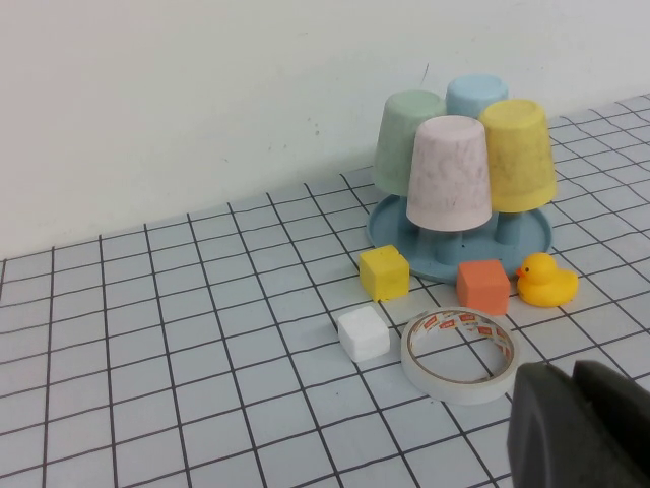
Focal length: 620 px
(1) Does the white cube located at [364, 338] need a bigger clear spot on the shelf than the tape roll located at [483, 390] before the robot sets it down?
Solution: No
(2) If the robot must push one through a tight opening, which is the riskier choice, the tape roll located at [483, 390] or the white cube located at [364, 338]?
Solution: The tape roll
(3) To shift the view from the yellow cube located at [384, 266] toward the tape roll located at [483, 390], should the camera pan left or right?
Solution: Right
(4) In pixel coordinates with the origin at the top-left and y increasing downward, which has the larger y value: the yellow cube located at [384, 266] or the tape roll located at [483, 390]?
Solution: The tape roll
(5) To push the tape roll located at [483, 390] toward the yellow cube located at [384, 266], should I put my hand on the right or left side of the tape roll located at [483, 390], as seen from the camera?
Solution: Right
